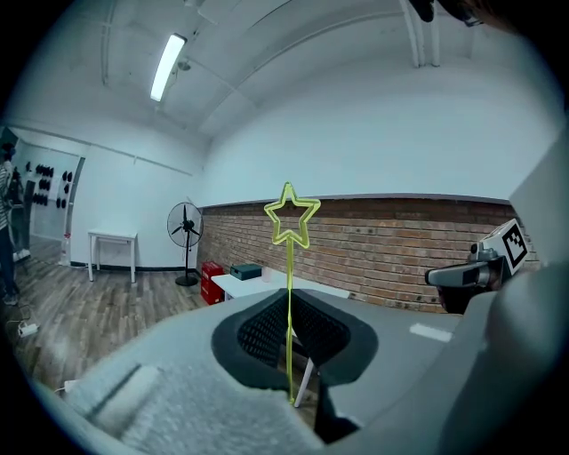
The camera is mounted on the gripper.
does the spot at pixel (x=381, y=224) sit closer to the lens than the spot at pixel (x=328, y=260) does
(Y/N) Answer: Y
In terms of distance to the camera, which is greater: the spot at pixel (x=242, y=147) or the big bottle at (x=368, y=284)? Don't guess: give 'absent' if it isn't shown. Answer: absent
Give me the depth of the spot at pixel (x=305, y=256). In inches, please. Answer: Roughly 43.5 inches
